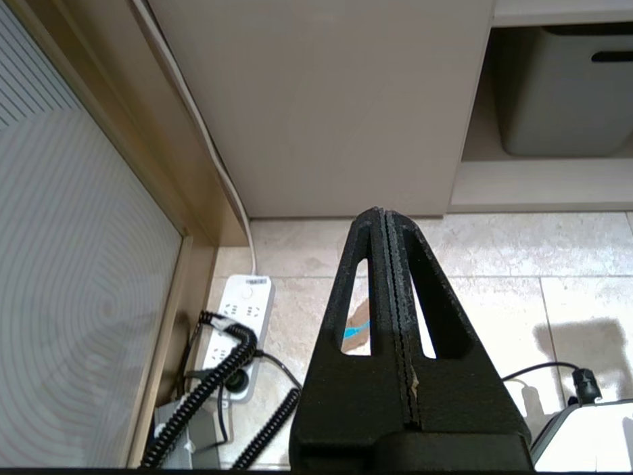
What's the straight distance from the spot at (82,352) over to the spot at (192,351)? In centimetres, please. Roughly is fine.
approximately 28 centimetres
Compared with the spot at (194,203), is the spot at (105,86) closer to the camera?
yes
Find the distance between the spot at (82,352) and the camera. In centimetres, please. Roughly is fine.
approximately 55 centimetres
